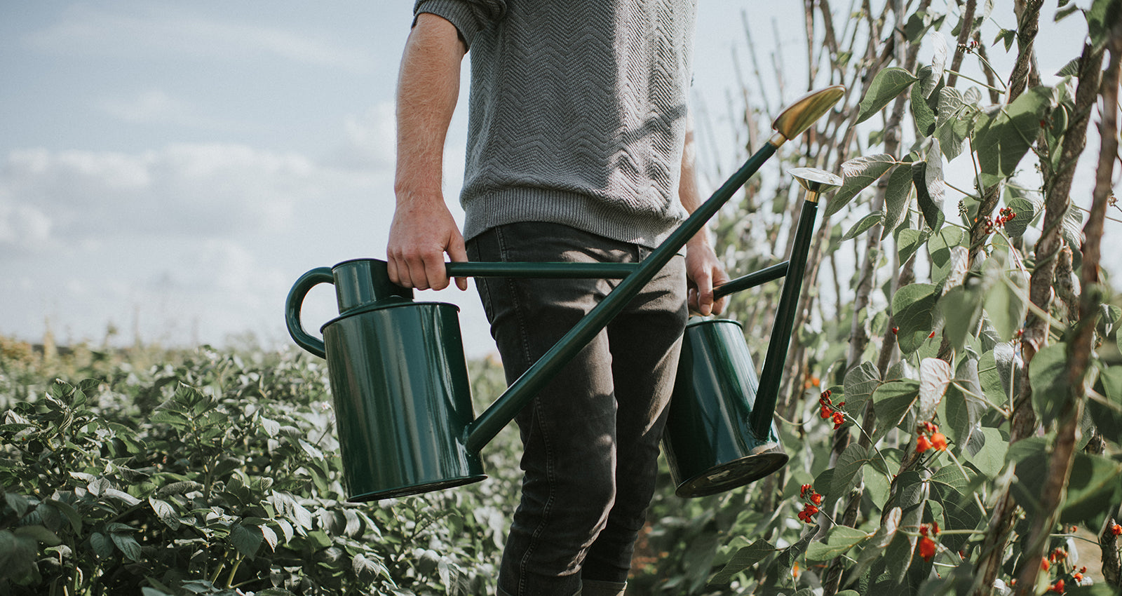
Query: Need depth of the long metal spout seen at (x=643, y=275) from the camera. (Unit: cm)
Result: I'd estimate 130.5 centimeters.
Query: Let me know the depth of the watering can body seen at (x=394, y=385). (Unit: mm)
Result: About 1377 millimeters.
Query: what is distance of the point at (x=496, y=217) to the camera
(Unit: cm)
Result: Around 148.9 centimeters.
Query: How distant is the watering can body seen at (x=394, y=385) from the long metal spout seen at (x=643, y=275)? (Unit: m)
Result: About 0.401 meters apart.
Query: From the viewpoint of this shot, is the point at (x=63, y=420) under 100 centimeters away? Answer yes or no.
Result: No.
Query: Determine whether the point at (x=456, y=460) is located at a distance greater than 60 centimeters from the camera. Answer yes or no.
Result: Yes.
